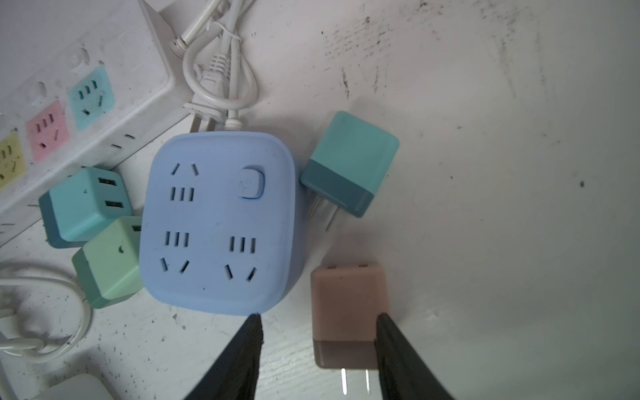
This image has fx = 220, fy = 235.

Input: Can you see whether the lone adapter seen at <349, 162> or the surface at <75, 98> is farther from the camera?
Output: the surface at <75, 98>
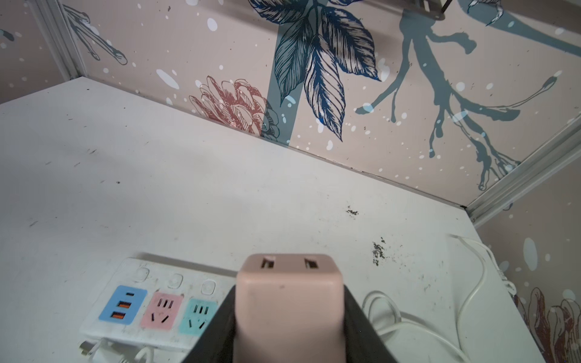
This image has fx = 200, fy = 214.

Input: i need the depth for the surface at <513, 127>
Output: about 17.9 in
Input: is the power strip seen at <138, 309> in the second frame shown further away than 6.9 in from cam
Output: yes
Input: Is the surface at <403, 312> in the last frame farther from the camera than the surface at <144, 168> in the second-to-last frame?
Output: yes
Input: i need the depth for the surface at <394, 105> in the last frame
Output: about 19.2 in
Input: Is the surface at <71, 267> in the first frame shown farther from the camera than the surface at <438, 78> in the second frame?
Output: no
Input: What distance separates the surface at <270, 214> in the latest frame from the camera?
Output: about 15.8 in
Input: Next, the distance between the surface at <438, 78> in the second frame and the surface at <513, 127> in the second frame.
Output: about 8.1 in
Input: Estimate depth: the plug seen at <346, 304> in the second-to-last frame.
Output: about 4.4 in
